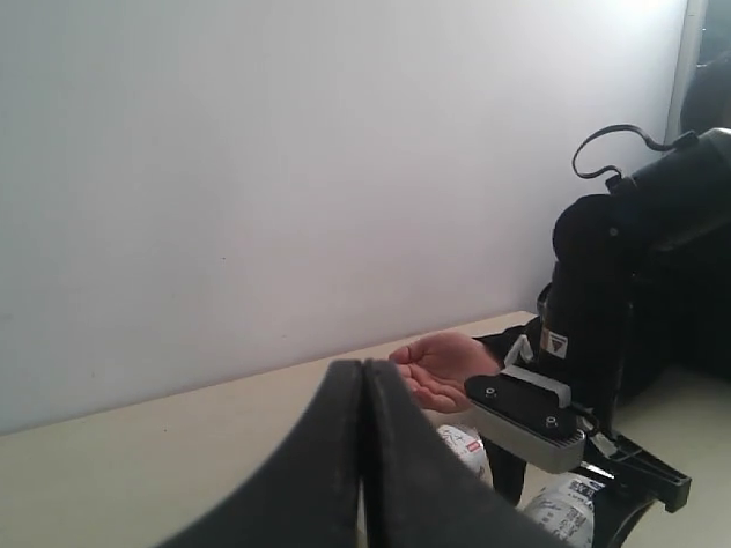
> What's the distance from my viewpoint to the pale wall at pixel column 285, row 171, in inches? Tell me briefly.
Estimated at 29.3 in.
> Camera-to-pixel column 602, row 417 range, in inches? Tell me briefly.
The camera is 13.6 in from pixel column 602, row 417.
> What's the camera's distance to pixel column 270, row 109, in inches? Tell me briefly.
Depth: 27.8 in.
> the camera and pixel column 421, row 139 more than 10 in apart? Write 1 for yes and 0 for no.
1
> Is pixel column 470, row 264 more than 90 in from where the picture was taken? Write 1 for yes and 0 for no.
0
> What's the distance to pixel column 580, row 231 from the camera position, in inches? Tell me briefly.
I'd estimate 13.3 in.
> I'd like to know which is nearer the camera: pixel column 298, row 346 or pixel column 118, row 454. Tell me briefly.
Pixel column 118, row 454, by the look of it.
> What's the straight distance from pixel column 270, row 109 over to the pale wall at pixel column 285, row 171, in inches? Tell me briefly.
3.2 in
